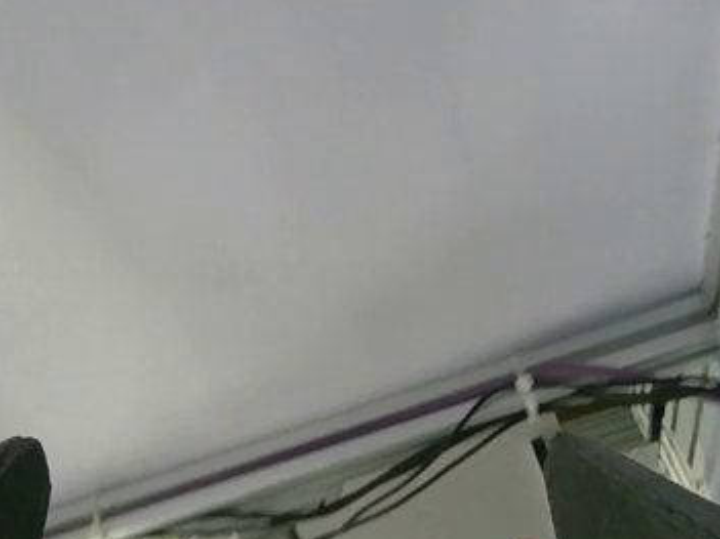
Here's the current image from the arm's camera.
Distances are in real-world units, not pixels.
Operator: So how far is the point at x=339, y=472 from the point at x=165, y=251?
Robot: 19.6 centimetres
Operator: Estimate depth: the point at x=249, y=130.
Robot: 34.7 centimetres
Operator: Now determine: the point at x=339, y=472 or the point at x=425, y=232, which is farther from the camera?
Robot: The point at x=339, y=472
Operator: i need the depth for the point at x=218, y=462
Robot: 51.9 centimetres
